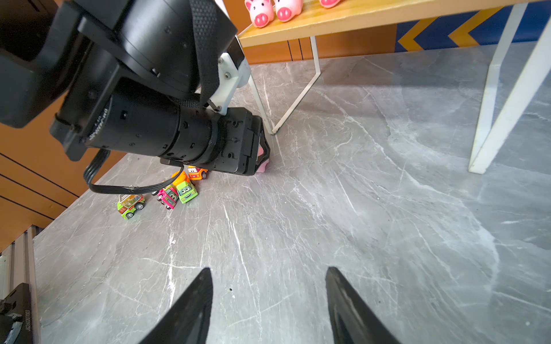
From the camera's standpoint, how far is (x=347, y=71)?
1.387 ft

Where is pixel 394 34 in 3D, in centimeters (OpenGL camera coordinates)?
(27.3, 26.5, -41.7)

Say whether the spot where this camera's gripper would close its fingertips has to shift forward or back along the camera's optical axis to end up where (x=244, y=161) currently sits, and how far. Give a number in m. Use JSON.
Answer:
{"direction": "forward", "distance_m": 0.110}

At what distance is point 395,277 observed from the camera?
180 millimetres

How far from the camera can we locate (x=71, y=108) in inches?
4.72

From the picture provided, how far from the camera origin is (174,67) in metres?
0.115

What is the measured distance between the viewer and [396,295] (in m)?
0.173

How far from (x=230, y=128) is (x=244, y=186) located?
0.434ft

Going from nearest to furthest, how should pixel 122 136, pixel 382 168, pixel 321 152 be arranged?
1. pixel 122 136
2. pixel 382 168
3. pixel 321 152

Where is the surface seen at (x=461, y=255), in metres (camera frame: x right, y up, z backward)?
(0.173, -0.075, -0.173)

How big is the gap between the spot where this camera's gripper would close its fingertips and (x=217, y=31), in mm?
128

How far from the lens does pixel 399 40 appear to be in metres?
0.419

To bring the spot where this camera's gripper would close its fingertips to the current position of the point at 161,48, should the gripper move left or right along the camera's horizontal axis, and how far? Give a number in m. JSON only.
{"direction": "left", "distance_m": 0.059}

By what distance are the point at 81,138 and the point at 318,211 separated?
0.763 ft

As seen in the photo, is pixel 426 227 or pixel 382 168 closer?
pixel 426 227

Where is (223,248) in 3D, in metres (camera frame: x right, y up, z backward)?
(-0.061, -0.105, -0.262)

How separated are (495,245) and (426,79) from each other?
0.262 meters

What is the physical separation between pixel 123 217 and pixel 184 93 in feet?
1.155

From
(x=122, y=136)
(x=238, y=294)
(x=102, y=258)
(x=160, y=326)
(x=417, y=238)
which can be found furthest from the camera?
(x=102, y=258)

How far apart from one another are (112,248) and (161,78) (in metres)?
0.360

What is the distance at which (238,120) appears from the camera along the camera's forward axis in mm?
202

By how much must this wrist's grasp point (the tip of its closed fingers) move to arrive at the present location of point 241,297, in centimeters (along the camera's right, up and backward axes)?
(-2.9, -8.8, -12.2)

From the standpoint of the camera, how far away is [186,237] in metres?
0.297

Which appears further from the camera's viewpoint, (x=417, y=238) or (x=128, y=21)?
(x=417, y=238)

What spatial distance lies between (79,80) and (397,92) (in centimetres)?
40.0

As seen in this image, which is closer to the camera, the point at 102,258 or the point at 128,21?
the point at 128,21

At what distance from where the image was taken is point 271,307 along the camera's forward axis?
0.201 m
